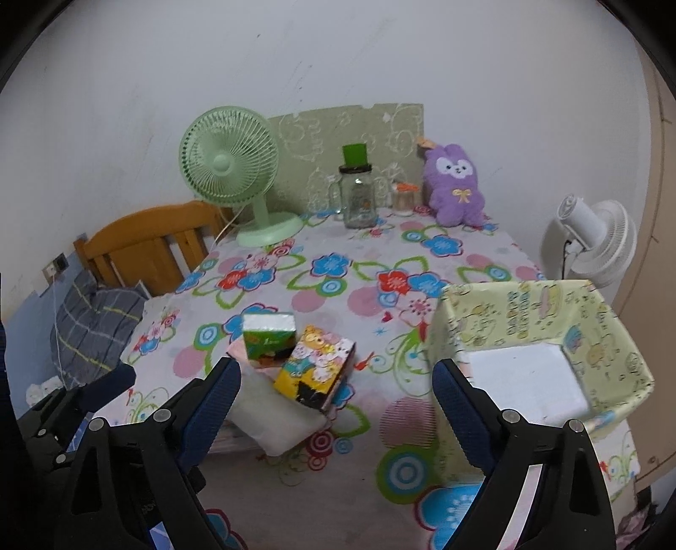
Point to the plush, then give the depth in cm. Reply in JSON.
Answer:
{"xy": [454, 186], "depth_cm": 50.3}

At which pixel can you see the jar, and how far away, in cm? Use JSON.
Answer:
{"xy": [359, 199], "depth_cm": 53.0}

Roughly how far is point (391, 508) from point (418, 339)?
7.67 inches

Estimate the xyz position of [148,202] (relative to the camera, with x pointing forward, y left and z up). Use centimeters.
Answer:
(69.5, 65.4, 30.5)

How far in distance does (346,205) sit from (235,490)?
53.5cm

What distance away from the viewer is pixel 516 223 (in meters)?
0.647

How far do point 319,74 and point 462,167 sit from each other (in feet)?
1.359

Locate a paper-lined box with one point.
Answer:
(600,321)

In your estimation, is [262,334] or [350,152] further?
[350,152]

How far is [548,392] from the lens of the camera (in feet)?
0.625

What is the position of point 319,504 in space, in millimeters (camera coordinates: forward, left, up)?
(162, 14, -178)

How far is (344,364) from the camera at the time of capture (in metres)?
0.228

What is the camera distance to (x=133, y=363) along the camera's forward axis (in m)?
0.309

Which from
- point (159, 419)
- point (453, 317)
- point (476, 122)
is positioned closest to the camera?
point (159, 419)

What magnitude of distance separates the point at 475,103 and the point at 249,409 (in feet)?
2.531

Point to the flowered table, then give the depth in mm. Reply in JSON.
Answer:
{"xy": [338, 271], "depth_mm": 440}

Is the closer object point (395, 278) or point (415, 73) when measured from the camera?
point (395, 278)

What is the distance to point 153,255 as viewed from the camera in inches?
31.02

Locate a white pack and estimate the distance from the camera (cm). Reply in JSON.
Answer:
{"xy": [274, 419], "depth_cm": 19.0}

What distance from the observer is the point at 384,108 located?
520 millimetres

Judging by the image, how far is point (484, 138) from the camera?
522 millimetres

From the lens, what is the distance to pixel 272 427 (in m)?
0.182

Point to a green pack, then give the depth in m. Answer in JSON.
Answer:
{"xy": [268, 338], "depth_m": 0.244}
